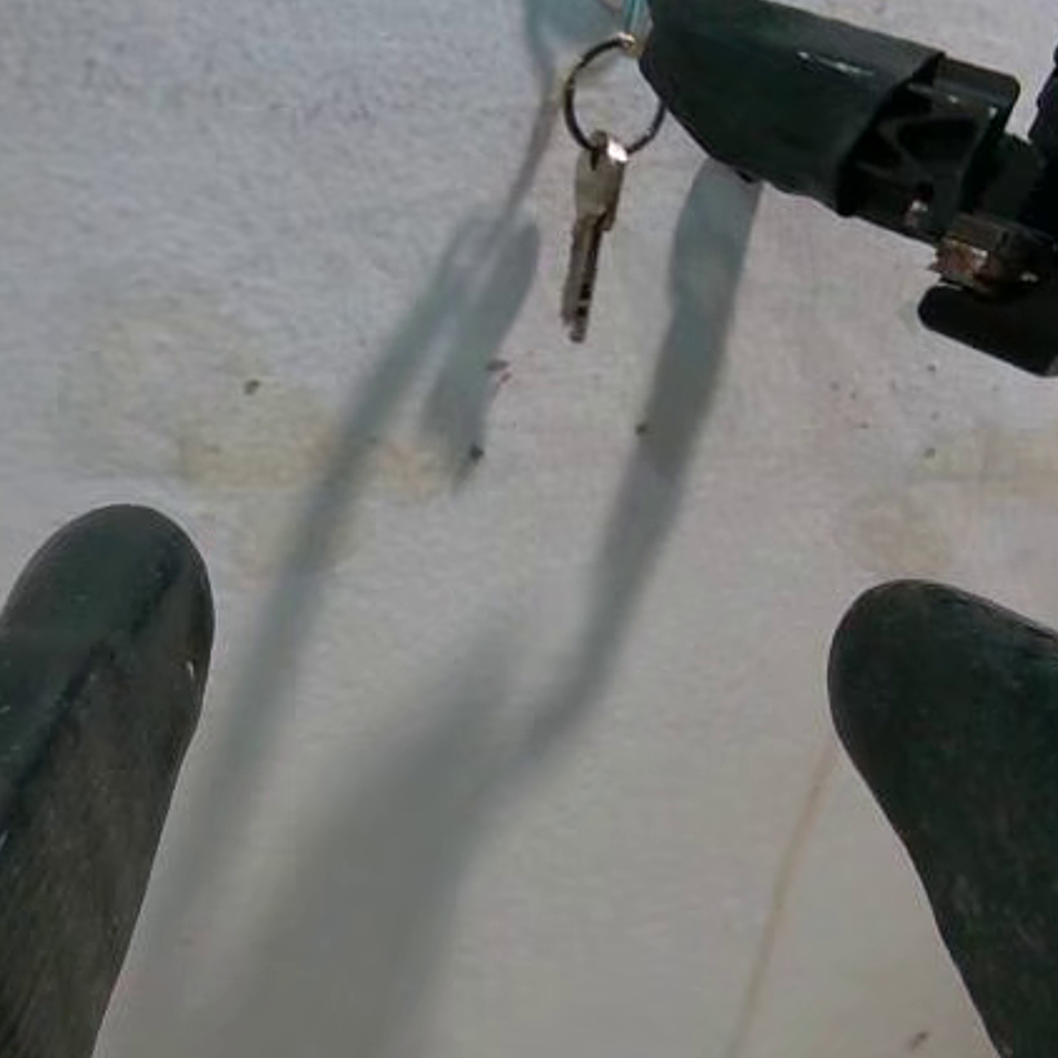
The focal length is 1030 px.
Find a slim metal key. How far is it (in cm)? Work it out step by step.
Pixel: (597, 179)
Opposite edges: (567, 324), (609, 136)
Apparent size = √((609 − 567)² + (324 − 136)²) = 193 px
Actual size ≈ 4.8 cm
Distance from the camera = focal length × actual size ÷ apparent size = 1030 × 4.8 ÷ 193 = 25.6 cm
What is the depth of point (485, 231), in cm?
26.0
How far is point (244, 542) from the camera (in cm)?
27.8
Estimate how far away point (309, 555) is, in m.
0.29
